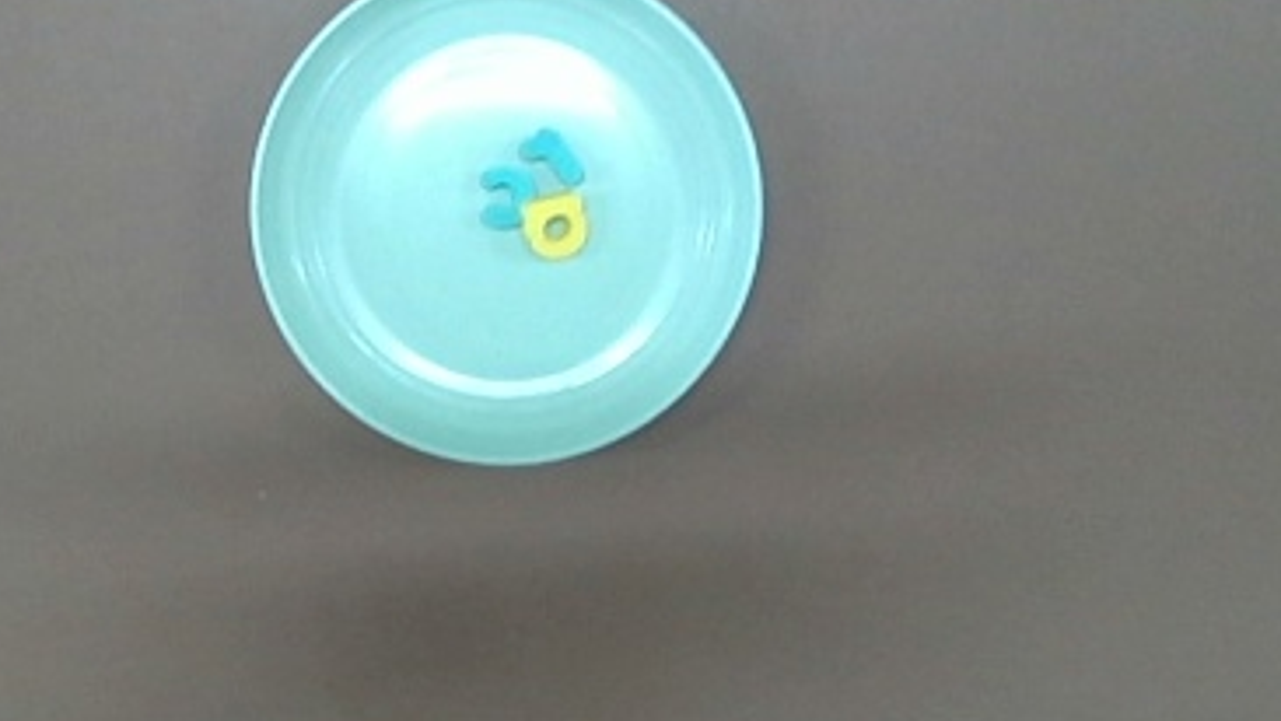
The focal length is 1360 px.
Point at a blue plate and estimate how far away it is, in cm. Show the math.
Location: (505, 162)
Edges: (326, 389), (687, 28)
Apparent span = sqrt((687 - 326)^2 + (389 - 28)^2) = 511 px
Actual span ≈ 19.7 cm
Depth = focal length * actual span / apparent span = 1360 * 19.7 / 511 = 52.4 cm
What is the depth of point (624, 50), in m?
0.528
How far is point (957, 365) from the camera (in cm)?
54.4
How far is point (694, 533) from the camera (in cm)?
55.9
